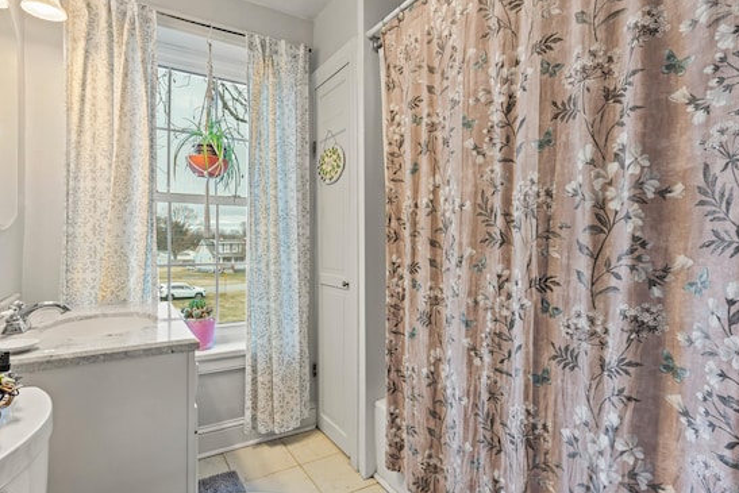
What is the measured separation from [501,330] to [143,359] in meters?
1.16

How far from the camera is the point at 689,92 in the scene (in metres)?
0.81

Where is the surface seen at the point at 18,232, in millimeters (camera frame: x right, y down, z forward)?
(-1605, -62, 1597)

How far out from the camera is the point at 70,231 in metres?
1.70

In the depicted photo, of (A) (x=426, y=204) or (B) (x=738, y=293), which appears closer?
(B) (x=738, y=293)

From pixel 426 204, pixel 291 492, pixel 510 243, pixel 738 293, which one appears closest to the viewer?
pixel 738 293

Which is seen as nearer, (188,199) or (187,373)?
(187,373)

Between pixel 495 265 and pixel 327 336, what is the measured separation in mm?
1346

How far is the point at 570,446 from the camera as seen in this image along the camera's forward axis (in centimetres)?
100

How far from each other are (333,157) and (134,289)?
4.24 ft

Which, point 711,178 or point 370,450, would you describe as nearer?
point 711,178

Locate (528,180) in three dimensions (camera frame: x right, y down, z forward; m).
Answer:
(0.47, -0.20, 1.10)

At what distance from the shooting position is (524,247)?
1.10m

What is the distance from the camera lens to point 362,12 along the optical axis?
6.19ft

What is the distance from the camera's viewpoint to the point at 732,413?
745 mm

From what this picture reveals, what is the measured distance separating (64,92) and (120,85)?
246mm

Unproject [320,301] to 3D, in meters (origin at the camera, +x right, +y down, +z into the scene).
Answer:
(-0.32, 0.36, 2.34)

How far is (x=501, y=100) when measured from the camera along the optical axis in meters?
1.18

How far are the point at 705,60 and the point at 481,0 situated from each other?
737 mm

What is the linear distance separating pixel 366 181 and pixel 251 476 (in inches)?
65.8

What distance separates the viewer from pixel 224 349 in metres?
2.22

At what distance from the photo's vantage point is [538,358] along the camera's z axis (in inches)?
43.0

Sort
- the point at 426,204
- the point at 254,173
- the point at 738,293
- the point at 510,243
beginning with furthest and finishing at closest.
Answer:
1. the point at 254,173
2. the point at 426,204
3. the point at 510,243
4. the point at 738,293
